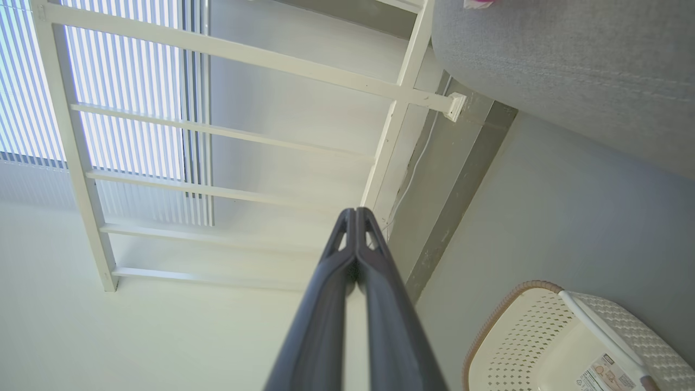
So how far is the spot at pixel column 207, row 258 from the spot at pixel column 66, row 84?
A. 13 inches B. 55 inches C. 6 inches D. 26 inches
D
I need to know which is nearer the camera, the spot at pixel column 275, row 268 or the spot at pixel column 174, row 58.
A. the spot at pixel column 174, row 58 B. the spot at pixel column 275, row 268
A
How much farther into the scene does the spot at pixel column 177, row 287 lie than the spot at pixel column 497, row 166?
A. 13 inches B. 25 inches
A
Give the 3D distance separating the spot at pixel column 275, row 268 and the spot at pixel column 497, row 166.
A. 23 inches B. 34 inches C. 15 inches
B
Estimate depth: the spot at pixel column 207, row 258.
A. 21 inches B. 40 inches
B
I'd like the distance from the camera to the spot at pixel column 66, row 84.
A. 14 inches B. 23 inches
B
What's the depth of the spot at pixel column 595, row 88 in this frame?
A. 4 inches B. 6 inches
B
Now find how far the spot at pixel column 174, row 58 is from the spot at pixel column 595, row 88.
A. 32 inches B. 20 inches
A
